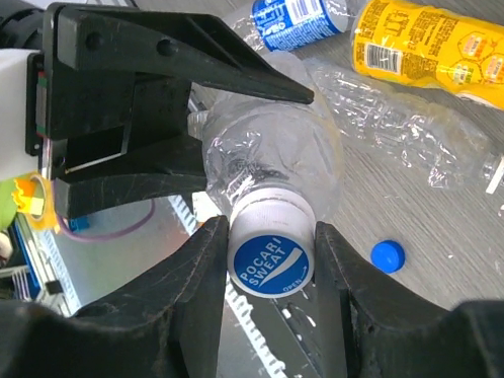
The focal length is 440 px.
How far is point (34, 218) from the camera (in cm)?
78.2
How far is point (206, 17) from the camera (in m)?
0.242
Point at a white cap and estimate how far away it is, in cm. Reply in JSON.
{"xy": [272, 220], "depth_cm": 14.0}
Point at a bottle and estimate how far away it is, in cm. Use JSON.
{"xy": [424, 48], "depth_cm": 31.6}
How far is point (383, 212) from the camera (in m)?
0.418
